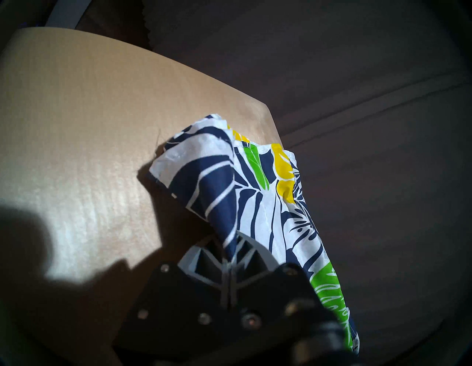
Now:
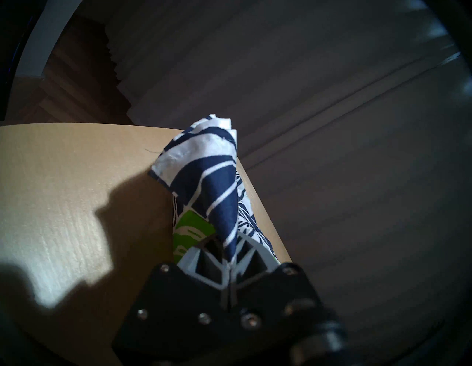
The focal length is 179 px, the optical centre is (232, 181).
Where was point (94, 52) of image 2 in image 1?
[129, 17]
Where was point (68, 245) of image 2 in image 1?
[74, 189]
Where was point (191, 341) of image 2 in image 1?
on the gripper
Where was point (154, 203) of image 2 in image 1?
hidden
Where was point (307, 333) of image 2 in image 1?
on the gripper
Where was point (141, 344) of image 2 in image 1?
on the gripper
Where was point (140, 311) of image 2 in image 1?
on the gripper
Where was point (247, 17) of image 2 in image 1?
out of view
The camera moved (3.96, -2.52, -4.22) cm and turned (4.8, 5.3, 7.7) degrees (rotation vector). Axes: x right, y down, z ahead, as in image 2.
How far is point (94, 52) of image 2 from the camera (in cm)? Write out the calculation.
Same point in image 1: (129, 17)
Lens distortion: too large to triangulate
Estimated depth ~ 113.0 cm
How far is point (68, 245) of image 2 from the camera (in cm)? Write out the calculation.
Same point in image 1: (74, 189)
Lens distortion: too large to triangulate
Estimated depth ~ 10.4 cm
